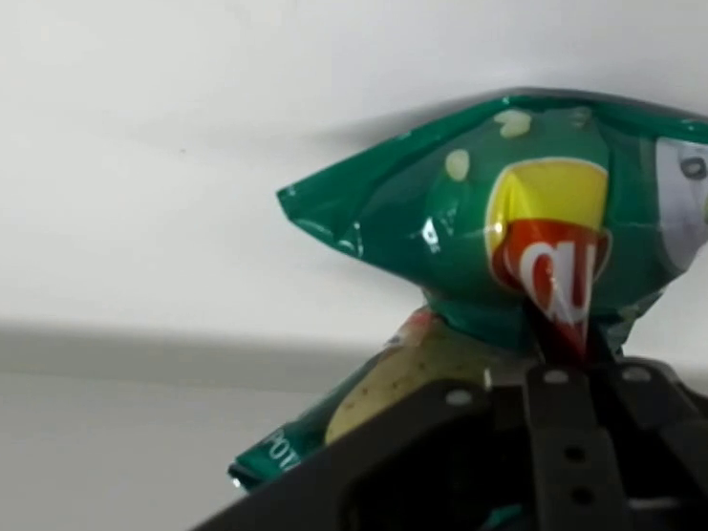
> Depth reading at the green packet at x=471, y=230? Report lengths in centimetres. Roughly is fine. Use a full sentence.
Measured from the camera, the green packet at x=471, y=230 is 16 cm away.
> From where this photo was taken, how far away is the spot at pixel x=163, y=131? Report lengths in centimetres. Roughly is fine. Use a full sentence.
The distance between the lens and the spot at pixel x=163, y=131 is 21 cm.
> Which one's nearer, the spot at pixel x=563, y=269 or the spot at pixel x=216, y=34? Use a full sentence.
Between the spot at pixel x=563, y=269 and the spot at pixel x=216, y=34, the one more in the foreground is the spot at pixel x=563, y=269.
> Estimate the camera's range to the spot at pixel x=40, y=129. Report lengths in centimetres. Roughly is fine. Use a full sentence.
The camera depth at the spot at pixel x=40, y=129 is 22 cm.
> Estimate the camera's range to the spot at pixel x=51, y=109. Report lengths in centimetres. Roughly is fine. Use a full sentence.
Along the camera's viewing axis, the spot at pixel x=51, y=109 is 21 cm out.
